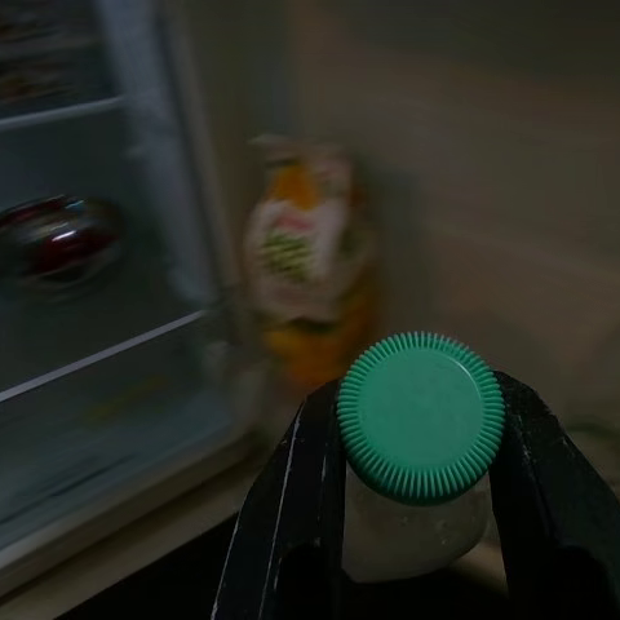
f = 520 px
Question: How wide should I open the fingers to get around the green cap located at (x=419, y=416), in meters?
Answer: Around 0.028 m

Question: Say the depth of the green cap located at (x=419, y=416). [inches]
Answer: Around 3.4 in

